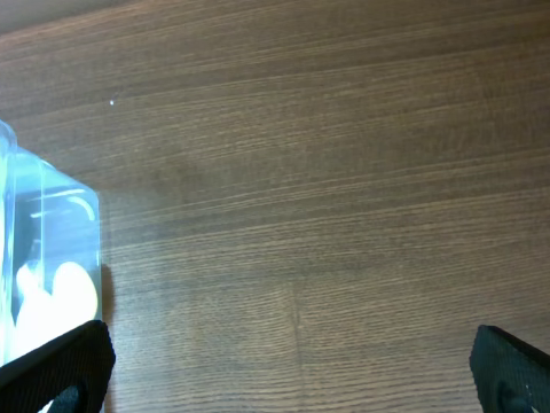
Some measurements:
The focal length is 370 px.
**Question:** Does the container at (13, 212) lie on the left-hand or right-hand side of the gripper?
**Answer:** From what I can see, left.

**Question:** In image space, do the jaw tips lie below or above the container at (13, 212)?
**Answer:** The jaw tips appear below the container at (13, 212) in the photo.

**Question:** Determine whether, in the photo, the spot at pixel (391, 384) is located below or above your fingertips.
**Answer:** In the photo, the spot at pixel (391, 384) is below the fingertips.

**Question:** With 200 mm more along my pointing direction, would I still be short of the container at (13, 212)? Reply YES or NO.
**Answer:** NO.

